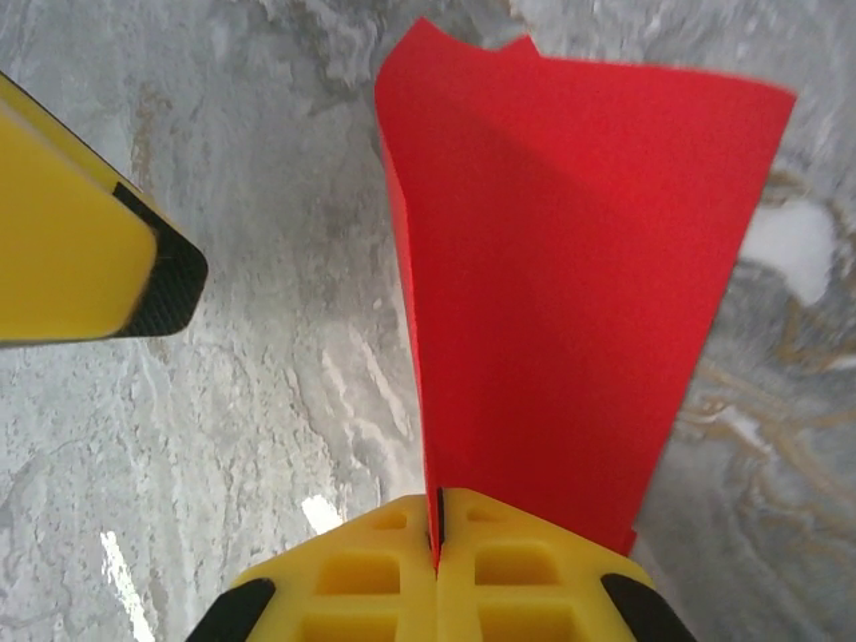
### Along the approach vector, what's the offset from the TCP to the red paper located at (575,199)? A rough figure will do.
Roughly 5 cm ahead of the tips.

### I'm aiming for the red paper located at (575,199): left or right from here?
Pretty sure it's right.

